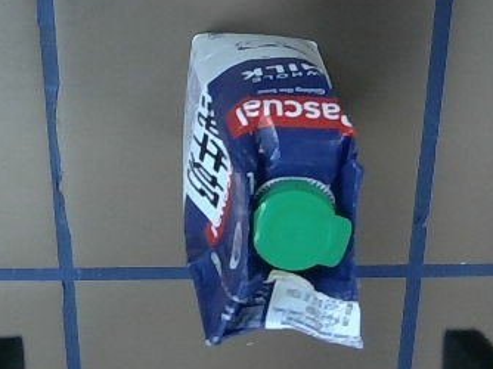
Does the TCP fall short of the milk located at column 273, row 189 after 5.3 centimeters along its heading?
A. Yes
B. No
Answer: A.
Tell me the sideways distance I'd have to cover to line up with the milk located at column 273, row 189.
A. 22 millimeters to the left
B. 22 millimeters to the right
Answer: B.
